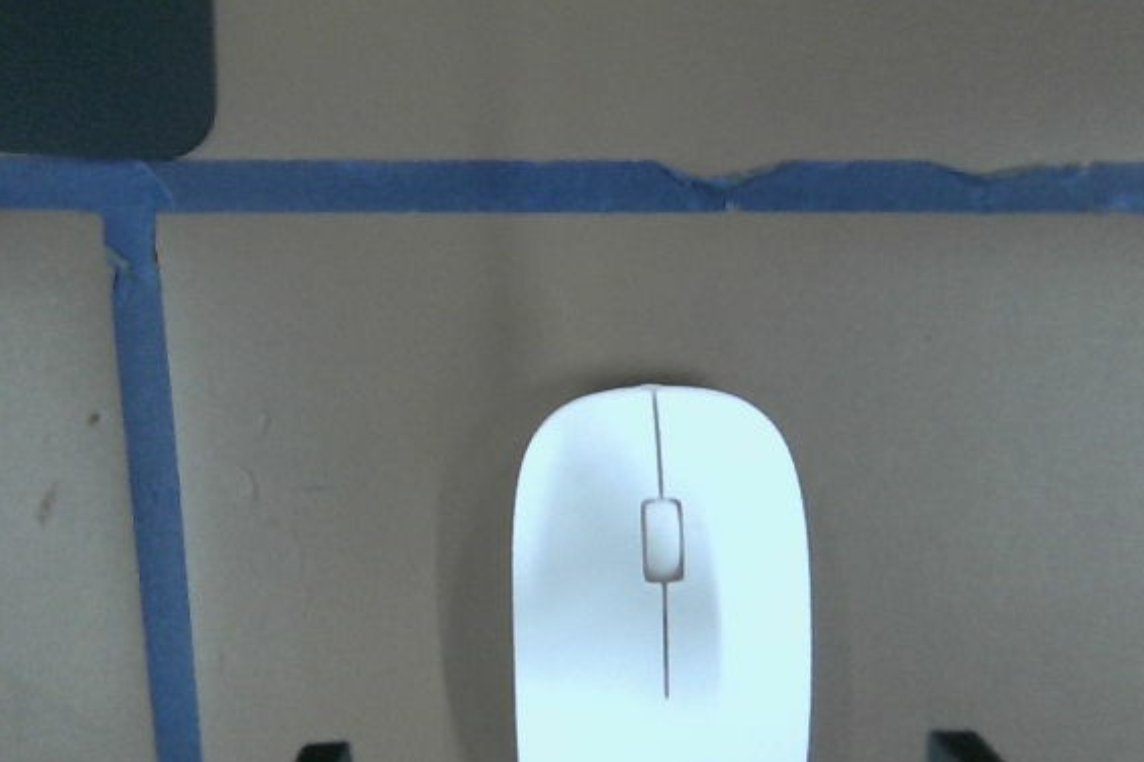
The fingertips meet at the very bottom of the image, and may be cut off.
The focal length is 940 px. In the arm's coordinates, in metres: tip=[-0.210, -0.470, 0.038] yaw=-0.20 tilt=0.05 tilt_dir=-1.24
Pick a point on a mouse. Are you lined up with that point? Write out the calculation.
Mouse: pixel (661, 568)
Going straight down, the gripper lands at: (622, 701)
Error right in the picture ≈ 0.008 m
Error up in the picture ≈ 0.026 m
Picture right, in the arm's axes = (cos(yaw), sin(yaw)) = (cos(-0.20), sin(-0.20)) = (0.980, -0.199)
Picture up, in the arm's axes = (-sin(yaw), cos(yaw)) = (0.199, 0.980)
Move = error right * picture right + error up * picture up = 0.008 * (0.980, -0.199) + 0.026 * (0.199, 0.980) = (0.013, 0.024) m
Goal = tip + move = (-0.210, -0.470) + (0.013, 0.024) = (-0.197, -0.446) m
Distance to move = sqrt(0.013^2 + 0.024^2) = 0.027 m
Lined up (within 0.02 m)? 0.027 >= 0.02, so no
